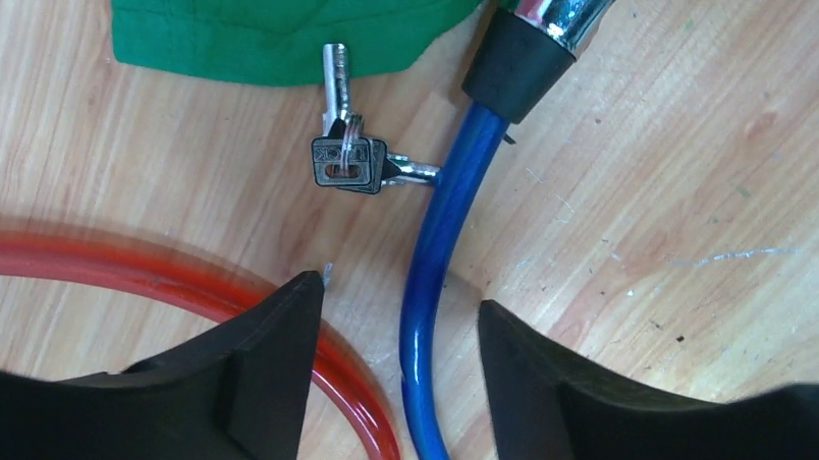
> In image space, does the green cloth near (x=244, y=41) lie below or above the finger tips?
above
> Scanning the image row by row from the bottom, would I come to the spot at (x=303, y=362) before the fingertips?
yes
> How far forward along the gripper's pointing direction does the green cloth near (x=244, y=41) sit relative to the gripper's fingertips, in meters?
0.041 meters
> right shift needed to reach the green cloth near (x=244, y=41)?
no
